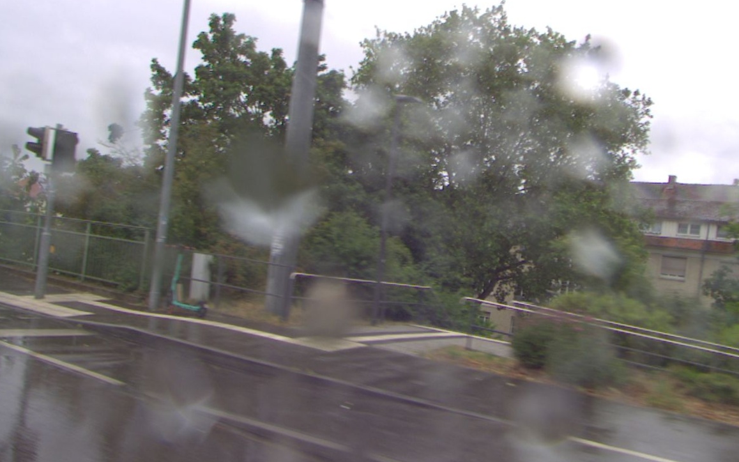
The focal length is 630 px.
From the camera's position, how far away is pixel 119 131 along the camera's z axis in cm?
2151

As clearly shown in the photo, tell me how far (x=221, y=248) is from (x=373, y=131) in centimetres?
1025

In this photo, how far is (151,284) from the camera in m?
12.7

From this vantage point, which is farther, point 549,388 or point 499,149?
point 499,149

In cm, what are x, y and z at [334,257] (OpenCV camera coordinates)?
(-76, 56, 1397)

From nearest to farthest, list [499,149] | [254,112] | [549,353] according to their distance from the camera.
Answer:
[549,353]
[254,112]
[499,149]

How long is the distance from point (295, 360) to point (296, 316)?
3911 mm

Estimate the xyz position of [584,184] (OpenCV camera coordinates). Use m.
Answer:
(11.96, -2.46, 34.64)

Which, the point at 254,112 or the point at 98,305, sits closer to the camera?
the point at 98,305

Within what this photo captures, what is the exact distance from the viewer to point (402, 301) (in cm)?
1548

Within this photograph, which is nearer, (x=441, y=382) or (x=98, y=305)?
(x=441, y=382)

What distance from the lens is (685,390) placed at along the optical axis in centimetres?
787

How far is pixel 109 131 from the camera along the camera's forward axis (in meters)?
21.4

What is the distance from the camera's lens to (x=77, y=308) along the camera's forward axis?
1171cm

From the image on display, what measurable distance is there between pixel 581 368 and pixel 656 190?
51.2 meters

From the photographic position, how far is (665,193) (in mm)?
53091

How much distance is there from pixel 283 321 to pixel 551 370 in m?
4.70

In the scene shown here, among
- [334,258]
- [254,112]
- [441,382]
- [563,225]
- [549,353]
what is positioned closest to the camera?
[441,382]

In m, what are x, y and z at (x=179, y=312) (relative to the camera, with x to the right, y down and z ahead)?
(-3.59, 1.50, 12.05)

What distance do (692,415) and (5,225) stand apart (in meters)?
16.1

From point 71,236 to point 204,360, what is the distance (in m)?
8.53

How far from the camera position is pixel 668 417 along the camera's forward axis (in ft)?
24.0

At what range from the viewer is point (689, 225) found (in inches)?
1896
